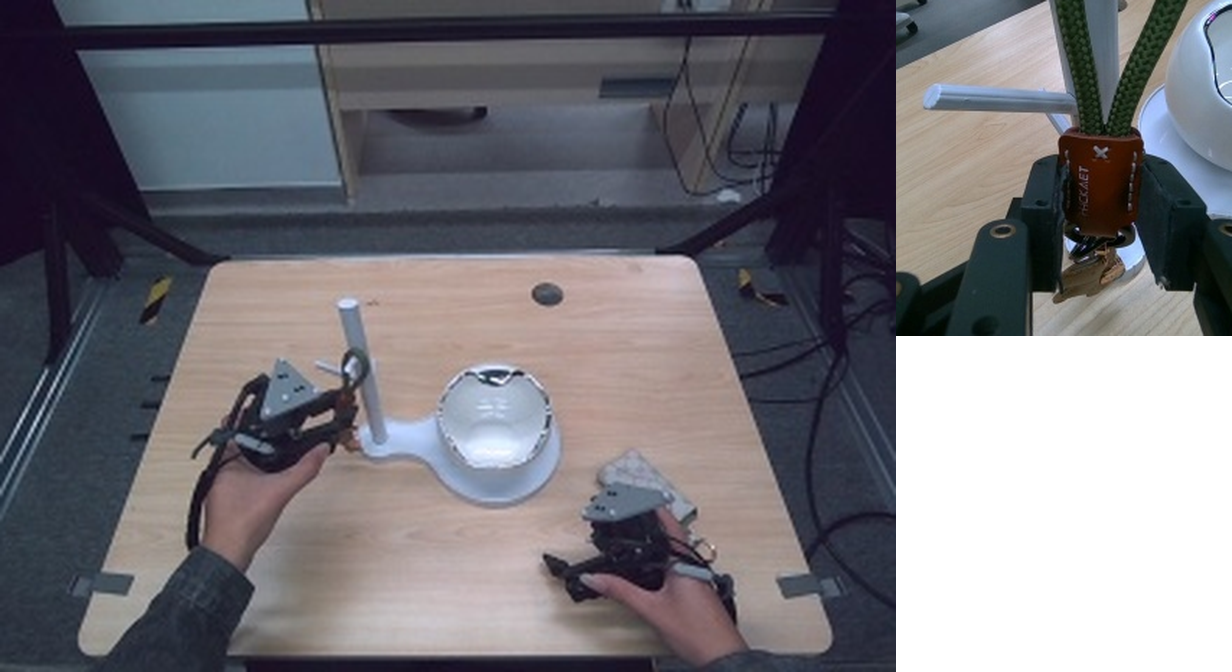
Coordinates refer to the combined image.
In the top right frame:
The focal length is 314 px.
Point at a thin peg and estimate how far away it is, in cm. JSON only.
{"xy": [1000, 98], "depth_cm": 8.9}
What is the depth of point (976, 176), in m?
0.27
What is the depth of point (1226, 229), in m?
0.07
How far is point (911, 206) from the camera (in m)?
0.26
